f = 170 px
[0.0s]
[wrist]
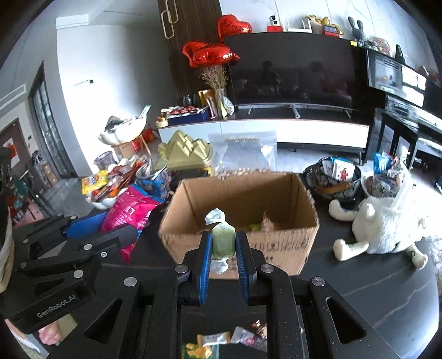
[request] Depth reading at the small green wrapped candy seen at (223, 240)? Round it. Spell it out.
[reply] twelve centimetres
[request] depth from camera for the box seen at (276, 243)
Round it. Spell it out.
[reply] twenty-two centimetres
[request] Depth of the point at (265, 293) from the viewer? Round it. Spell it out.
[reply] six centimetres
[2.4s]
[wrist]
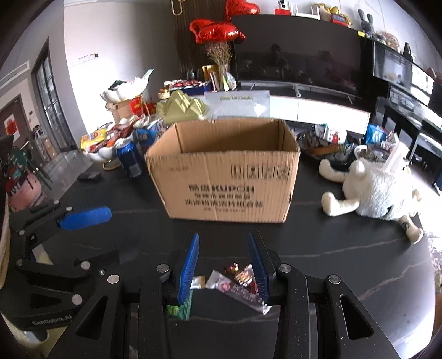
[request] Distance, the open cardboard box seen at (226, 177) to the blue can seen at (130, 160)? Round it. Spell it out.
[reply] thirty-three centimetres
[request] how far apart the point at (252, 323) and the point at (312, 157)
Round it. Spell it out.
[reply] forty-four centimetres
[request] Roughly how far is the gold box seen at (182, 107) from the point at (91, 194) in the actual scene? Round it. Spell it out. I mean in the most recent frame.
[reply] forty-two centimetres
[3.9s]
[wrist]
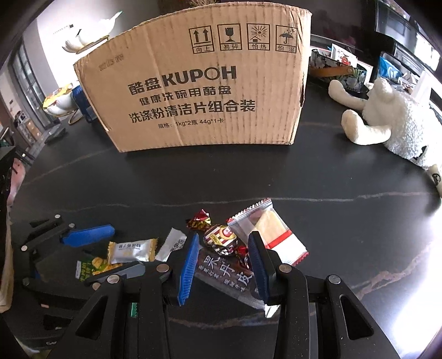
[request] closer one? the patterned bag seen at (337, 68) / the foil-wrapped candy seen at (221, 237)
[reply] the foil-wrapped candy
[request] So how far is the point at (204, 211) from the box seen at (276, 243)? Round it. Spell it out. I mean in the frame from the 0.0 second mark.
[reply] twenty-one centimetres
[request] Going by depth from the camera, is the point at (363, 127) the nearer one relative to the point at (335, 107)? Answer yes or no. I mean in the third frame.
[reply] yes
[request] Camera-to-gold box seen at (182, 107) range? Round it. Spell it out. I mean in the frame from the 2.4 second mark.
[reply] fifty centimetres
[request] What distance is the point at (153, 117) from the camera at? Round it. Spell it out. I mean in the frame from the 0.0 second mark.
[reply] two hundred seventy-eight centimetres
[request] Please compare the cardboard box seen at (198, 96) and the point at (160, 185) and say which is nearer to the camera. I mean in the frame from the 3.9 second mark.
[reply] the cardboard box seen at (198, 96)
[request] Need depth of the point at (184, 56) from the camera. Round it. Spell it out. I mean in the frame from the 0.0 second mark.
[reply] one hundred thirty-two centimetres
